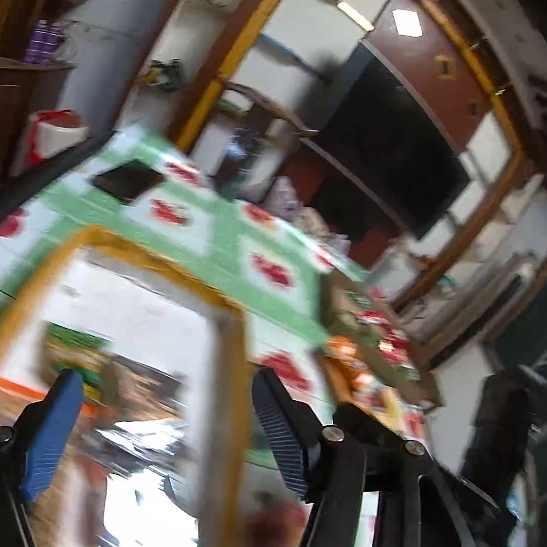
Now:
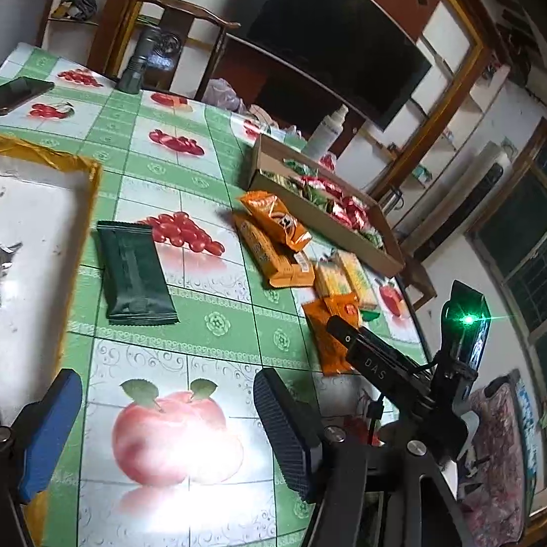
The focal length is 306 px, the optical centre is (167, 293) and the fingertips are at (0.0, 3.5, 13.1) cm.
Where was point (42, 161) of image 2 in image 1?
[191, 289]
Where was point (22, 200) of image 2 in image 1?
[176, 326]
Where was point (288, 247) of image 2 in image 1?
[359, 389]
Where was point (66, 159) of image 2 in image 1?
[216, 296]
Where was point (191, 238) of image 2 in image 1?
[292, 377]
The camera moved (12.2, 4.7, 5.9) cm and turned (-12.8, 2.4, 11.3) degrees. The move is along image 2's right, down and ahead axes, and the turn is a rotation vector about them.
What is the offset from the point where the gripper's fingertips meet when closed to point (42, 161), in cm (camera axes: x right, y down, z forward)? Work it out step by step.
In image 1: (191, 289)
Lens distortion: too large to triangulate
Depth ~ 24.8 cm
Right of the camera ~ -11.6 cm
Down from the camera ~ -12.3 cm
From the fingertips = (right, down, depth) - fingertips = (-11.6, -12.3, 24.8) - (0.0, 3.5, 13.1) = (-11.6, -15.8, 11.7) cm
Would the fingertips close on that exact spot? no
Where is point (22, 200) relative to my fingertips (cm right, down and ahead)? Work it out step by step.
In image 1: (176, 326)
Lens distortion: too large to triangulate
Depth ~ 24.3 cm
Right of the camera ~ -13.1 cm
Down from the camera ~ -8.4 cm
From the fingertips = (right, down, depth) - fingertips = (-13.1, -8.4, 24.3) - (0.0, 3.5, 13.1) = (-13.1, -11.9, 11.2) cm
Would the fingertips close on that exact spot? no
